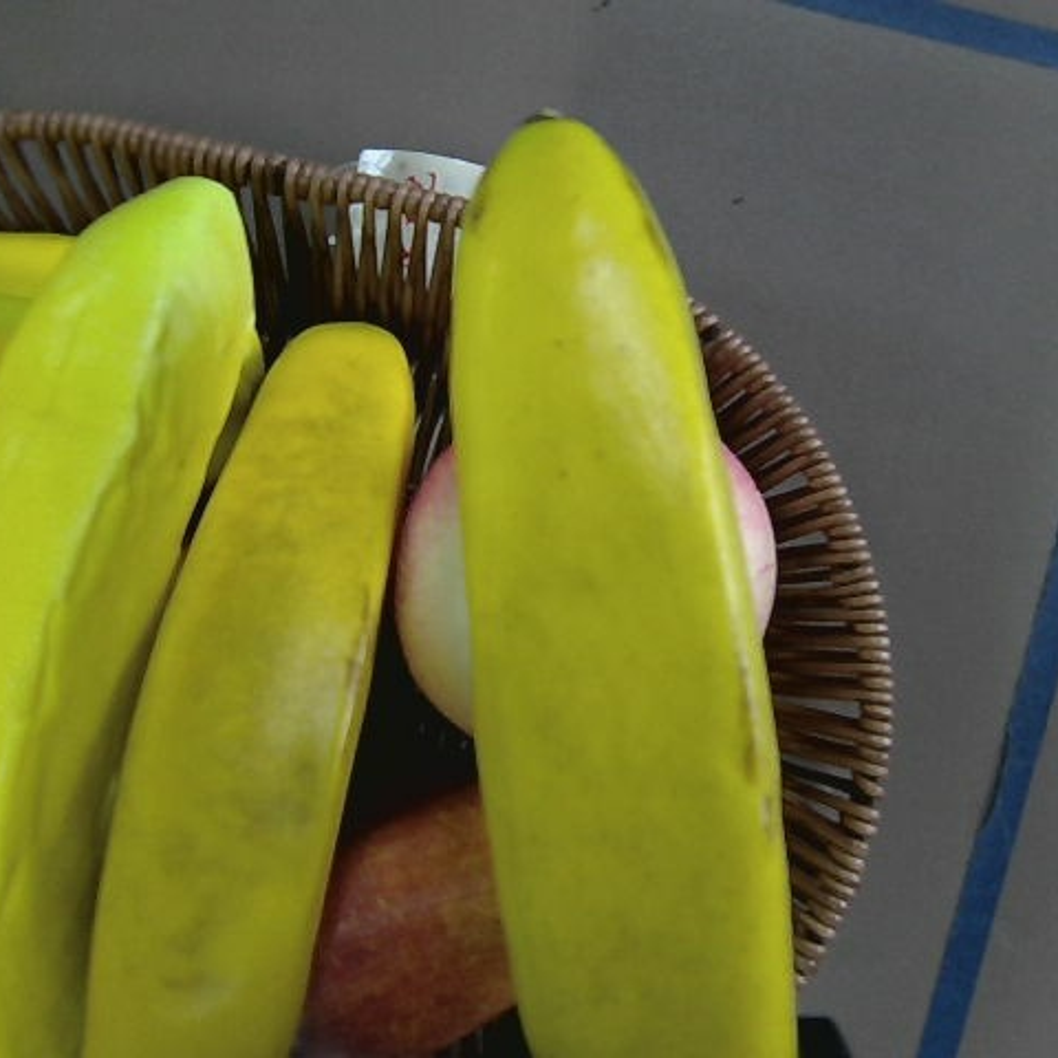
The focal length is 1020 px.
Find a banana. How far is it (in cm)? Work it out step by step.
Location: (622, 699)
Opposite edges: (470, 601), (747, 581)
Apparent size = √((747 − 470)² + (601 − 581)²) = 278 px
Real size ≈ 3.6 cm
Distance from the camera = focal length × real size ÷ apparent size = 1020 × 3.6 ÷ 278 = 13.2 cm
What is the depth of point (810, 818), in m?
0.24
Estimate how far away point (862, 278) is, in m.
0.27
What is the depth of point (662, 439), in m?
0.12
